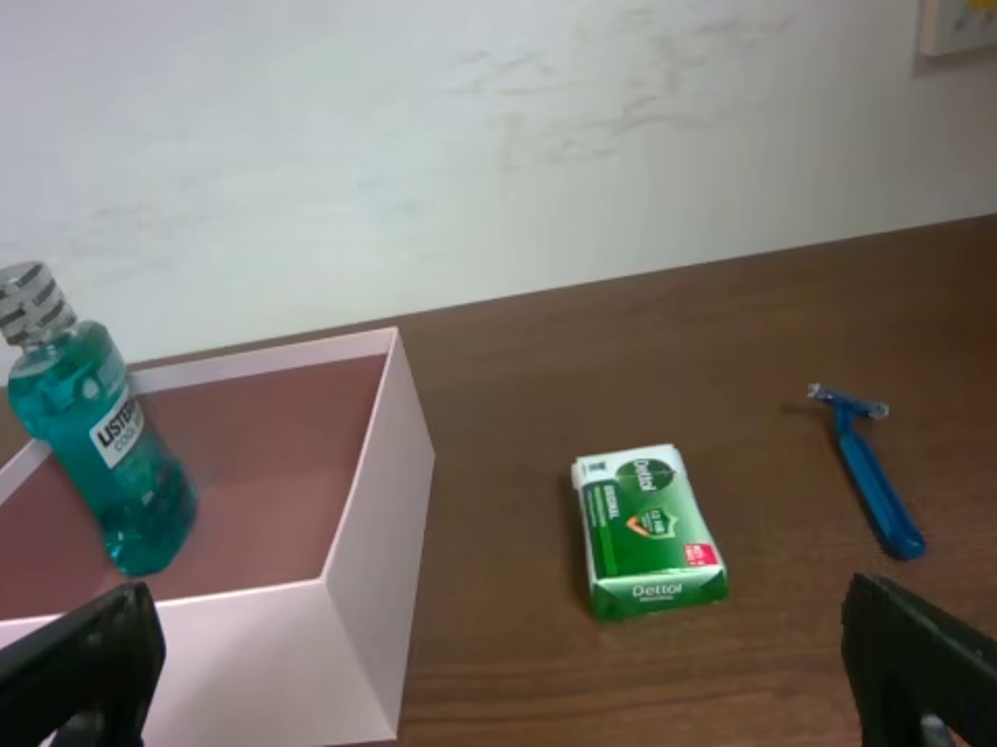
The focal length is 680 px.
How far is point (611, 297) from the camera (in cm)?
58.9
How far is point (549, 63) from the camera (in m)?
0.538
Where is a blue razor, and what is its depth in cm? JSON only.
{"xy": [898, 532], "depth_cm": 29.7}
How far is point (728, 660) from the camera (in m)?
0.267
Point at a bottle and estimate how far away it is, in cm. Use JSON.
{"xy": [71, 397], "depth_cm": 32.8}
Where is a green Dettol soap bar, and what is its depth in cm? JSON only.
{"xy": [653, 557], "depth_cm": 28.9}
